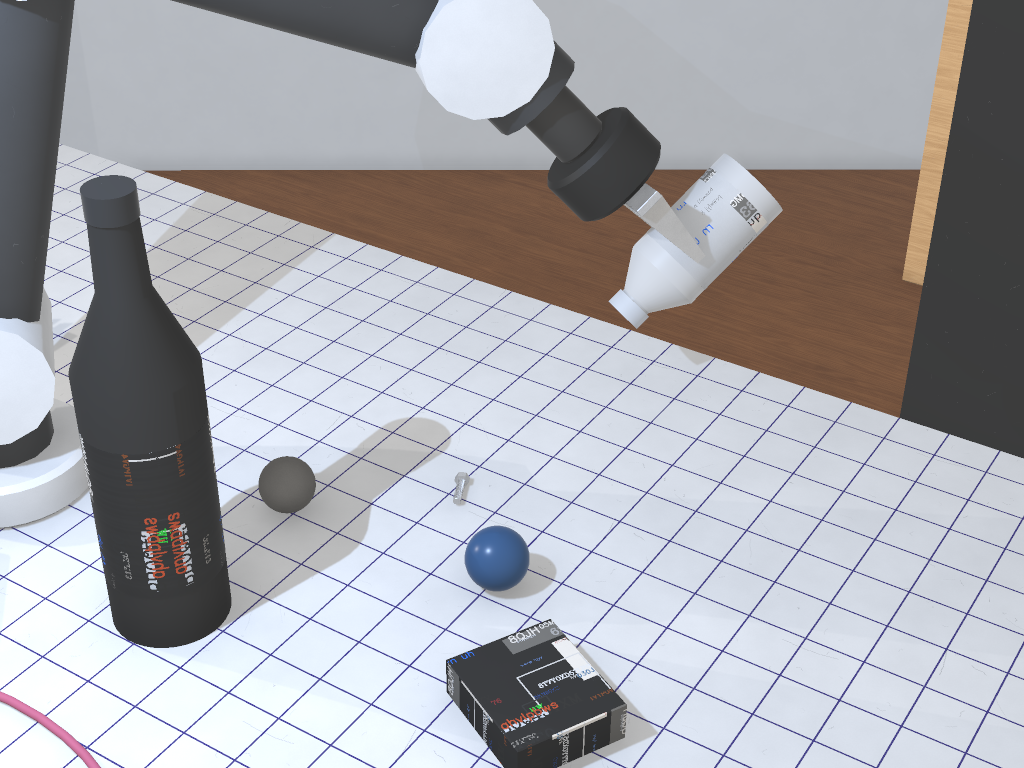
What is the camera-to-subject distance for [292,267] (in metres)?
1.38

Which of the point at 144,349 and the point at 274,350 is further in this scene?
the point at 274,350

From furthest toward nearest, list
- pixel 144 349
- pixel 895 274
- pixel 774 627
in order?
pixel 895 274 → pixel 774 627 → pixel 144 349

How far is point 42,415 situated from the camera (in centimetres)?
103.6

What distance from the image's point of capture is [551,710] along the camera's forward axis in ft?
2.91

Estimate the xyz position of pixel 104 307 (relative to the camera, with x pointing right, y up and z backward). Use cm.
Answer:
(-22.7, 4.3, -85.9)

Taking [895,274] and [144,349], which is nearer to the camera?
[144,349]

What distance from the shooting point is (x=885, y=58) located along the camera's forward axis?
3.14 m

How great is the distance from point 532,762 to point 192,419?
0.28 metres

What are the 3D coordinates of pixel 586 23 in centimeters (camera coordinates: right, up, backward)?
(14.9, 72.1, -309.0)

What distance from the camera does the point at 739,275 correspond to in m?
2.89

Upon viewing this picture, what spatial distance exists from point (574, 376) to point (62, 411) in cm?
39.3

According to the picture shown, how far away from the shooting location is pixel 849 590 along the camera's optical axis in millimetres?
1019

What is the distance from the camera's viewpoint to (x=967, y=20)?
257.9cm

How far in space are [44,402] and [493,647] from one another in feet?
1.15

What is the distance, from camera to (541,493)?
3.624ft

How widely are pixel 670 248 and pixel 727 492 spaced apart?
0.603 feet
